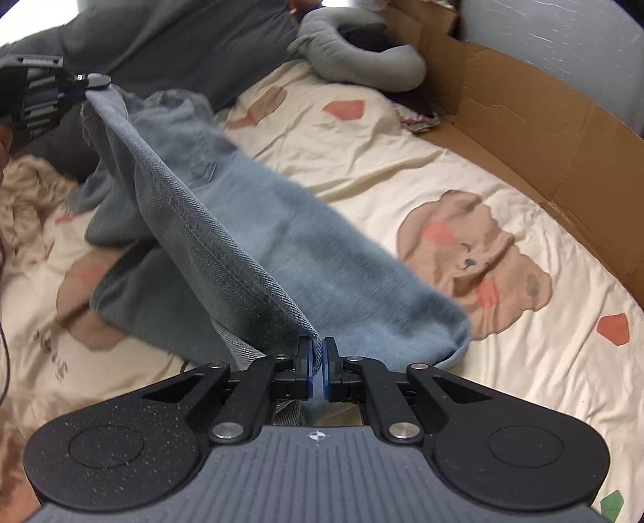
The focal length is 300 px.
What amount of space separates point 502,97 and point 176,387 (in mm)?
645

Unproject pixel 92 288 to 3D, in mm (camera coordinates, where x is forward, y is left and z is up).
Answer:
(294, 282, -21)

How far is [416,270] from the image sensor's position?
0.308m

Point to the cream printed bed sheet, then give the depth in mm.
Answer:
(503, 342), 250 mm

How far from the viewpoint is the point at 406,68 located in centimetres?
48.1

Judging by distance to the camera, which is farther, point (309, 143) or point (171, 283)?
point (309, 143)

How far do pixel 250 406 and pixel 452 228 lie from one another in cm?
34.2

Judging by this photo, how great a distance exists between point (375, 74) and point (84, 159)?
2.024 feet

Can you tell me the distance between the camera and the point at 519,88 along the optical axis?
37.4 cm

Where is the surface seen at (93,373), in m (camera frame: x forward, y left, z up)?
(0.243, 0.244, -0.111)

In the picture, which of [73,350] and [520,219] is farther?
[520,219]

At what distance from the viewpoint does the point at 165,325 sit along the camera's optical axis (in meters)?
0.265

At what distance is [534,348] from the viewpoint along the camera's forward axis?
24.2 cm

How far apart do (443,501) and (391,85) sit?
0.622 m

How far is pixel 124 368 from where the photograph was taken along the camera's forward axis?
248 millimetres

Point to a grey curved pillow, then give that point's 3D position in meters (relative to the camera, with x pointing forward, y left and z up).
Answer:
(341, 59), at (0.457, -0.043, 0.400)

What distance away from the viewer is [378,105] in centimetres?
47.4

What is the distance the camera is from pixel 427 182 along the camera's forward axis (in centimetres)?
39.6
